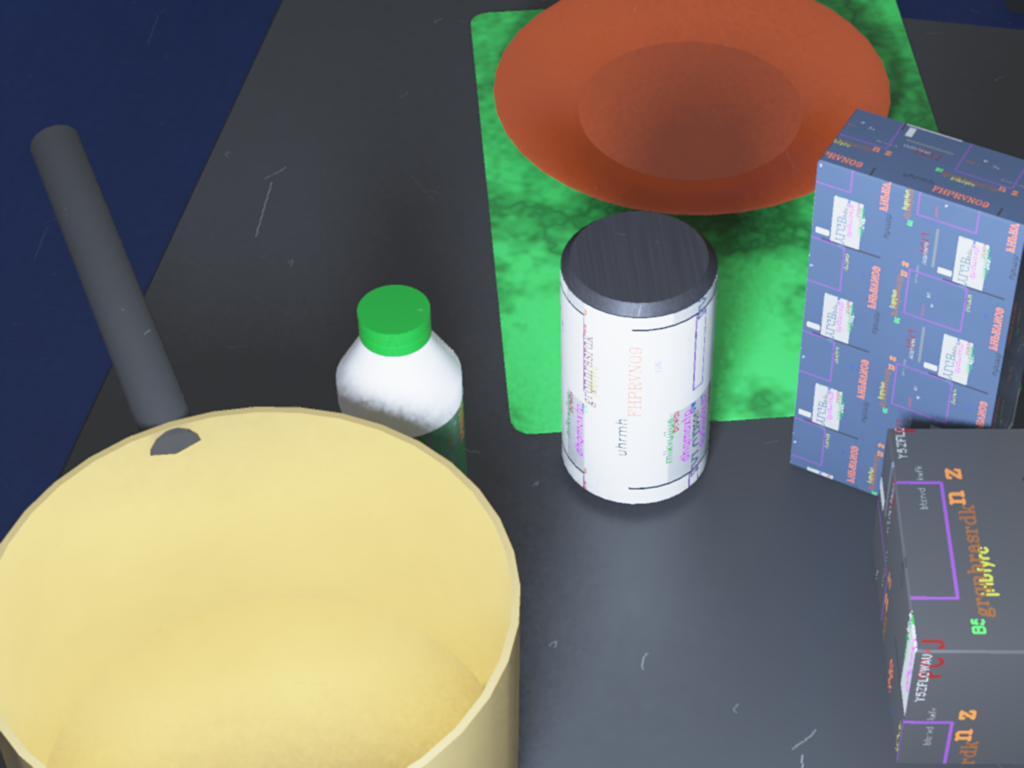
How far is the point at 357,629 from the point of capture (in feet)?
3.187

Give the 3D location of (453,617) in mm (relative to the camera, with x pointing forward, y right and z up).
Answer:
(944, -24, -96)

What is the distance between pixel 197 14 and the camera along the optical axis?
235.3cm

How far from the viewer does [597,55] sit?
1.248 meters

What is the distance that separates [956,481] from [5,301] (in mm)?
1290

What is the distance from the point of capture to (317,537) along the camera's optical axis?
3.139 feet

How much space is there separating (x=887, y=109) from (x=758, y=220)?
0.098 meters

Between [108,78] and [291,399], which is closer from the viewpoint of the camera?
[291,399]

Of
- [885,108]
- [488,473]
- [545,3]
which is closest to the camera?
[488,473]

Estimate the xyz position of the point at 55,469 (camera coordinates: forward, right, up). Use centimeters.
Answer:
(190.1, -37.9, -7.1)

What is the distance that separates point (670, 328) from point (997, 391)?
13.8cm

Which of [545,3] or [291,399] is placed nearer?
[291,399]

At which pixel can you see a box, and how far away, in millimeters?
[907, 295], 936 millimeters

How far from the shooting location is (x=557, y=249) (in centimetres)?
114.6

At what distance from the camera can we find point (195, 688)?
95.1 cm

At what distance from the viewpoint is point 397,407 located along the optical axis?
3.105 ft

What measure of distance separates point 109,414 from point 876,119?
38.4cm

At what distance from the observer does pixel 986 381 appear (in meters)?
0.944
